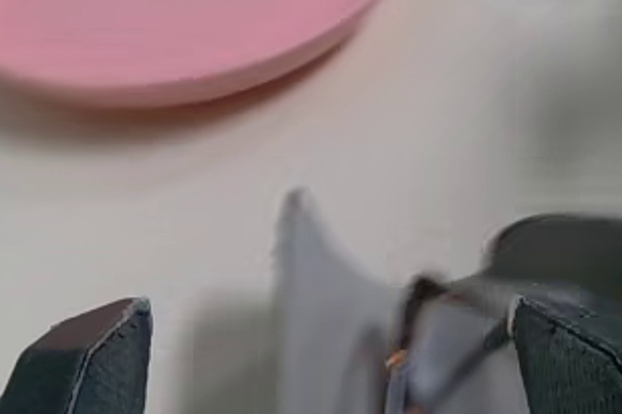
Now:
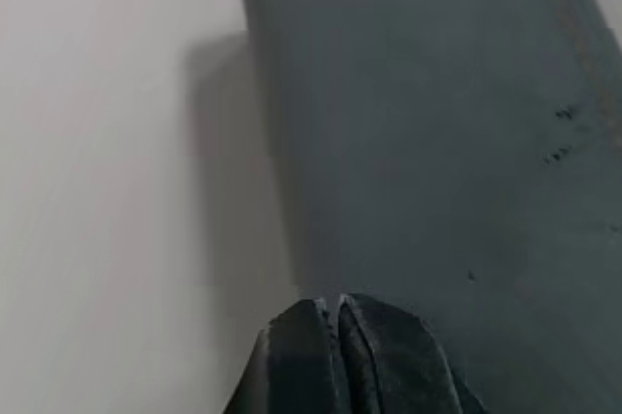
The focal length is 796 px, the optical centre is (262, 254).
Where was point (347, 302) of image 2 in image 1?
on the gripper
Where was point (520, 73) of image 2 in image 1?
out of view
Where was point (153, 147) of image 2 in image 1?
hidden
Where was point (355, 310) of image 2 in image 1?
on the gripper
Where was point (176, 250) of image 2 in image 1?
out of view
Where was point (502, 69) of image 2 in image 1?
out of view
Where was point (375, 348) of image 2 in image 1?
on the gripper
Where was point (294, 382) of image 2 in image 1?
on the gripper
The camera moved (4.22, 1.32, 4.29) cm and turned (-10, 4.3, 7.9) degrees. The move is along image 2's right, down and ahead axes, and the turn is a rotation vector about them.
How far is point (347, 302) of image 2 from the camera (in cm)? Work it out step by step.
Match in image 1: it moves with the camera, so can't triangulate
Depth ≈ 8.8 cm
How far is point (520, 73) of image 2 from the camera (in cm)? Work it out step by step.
Match in image 1: out of view, so can't triangulate
Depth ≈ 11.2 cm
